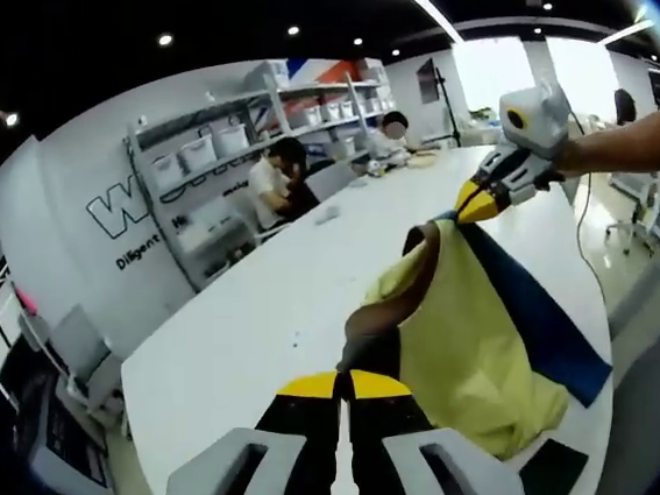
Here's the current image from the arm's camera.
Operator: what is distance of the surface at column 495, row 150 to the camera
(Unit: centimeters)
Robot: 23.2 cm.
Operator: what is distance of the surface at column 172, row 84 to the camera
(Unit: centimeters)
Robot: 192.7 cm.
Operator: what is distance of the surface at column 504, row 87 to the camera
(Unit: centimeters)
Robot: 329.9 cm.
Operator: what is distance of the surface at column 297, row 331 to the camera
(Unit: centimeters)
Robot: 51.5 cm.
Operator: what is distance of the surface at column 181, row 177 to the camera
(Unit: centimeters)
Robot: 173.3 cm.
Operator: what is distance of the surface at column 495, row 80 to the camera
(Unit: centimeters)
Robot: 336.5 cm.
